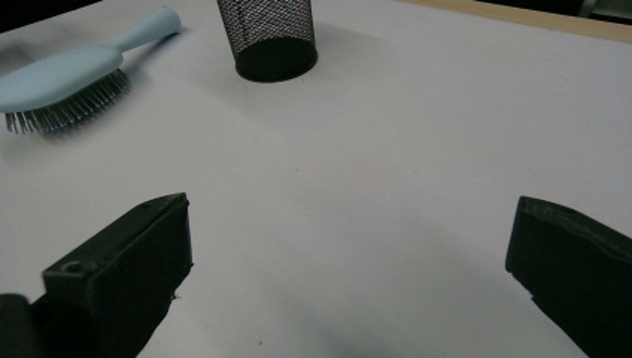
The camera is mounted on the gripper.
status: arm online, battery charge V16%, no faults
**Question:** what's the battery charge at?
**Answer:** the battery charge is at V16%.

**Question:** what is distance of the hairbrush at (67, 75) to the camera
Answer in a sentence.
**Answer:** Measured from the camera, the hairbrush at (67, 75) is 0.267 meters away.

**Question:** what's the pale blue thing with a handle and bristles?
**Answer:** a hairbrush

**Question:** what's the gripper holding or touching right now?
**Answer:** the gripper isn't holding anything, its jaws are open and empty.

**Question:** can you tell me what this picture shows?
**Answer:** an open black gripper over a white surface, with a light blue hairbrush at the upper left and a black mesh cup near the top.

